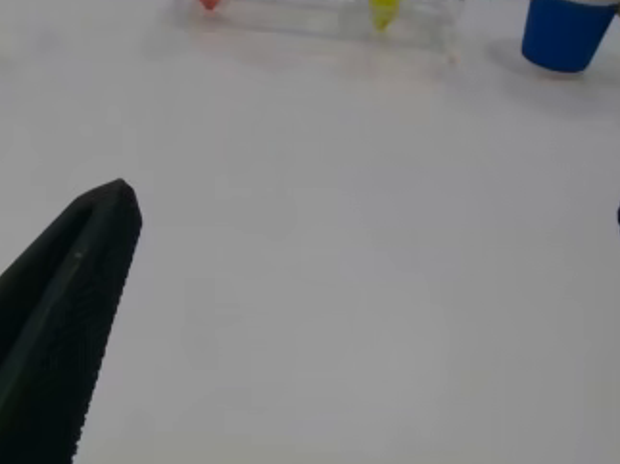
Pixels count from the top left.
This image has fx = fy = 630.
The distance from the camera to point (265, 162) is 0.390 meters.
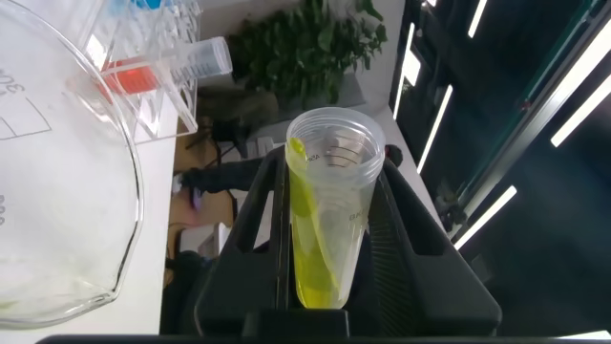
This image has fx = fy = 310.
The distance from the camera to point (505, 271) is 4.177 meters.
